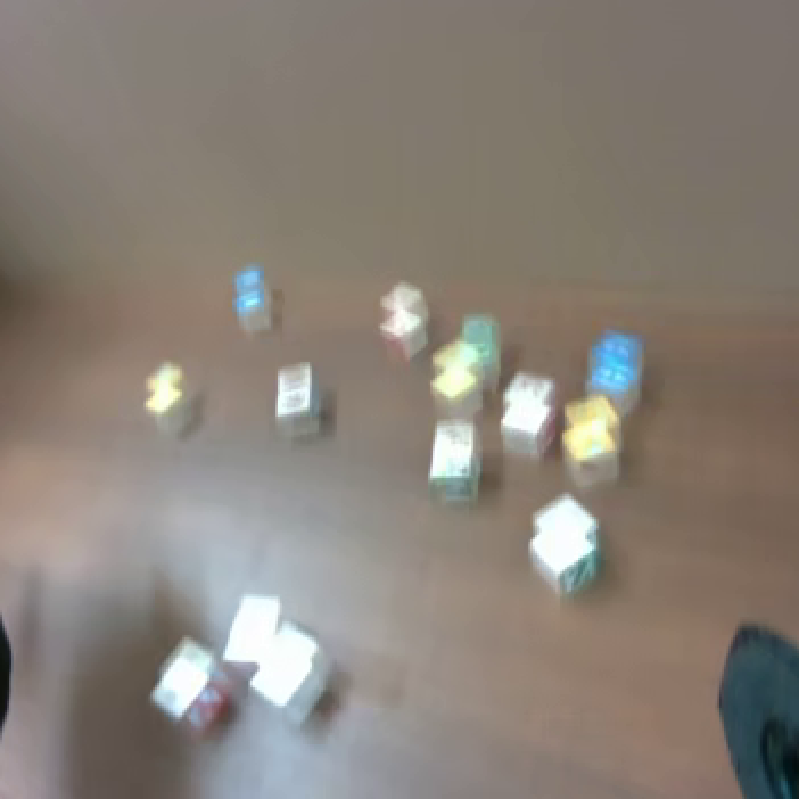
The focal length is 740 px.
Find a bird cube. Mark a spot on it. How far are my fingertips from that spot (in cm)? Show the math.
Where the fingertips would meet: at (364, 657), depth: about 9.5 cm
Bird cube: at (194, 686), depth: about 46.3 cm
Ahead = object depth - fingertip depth = 46.3 - 9.5 = 36.8 cm
Right of the fingertips: about -10.8 cm
Down from the fingertips: about 15.4 cm
Total distance = sqrt(ahead^2 + right^2 + down^2) = sqrt(36.8^2 + (-10.8)^2 + 15.4^2) = 41.3 cm
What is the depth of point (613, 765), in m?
0.388
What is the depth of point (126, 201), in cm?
83.3
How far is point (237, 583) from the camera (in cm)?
54.7
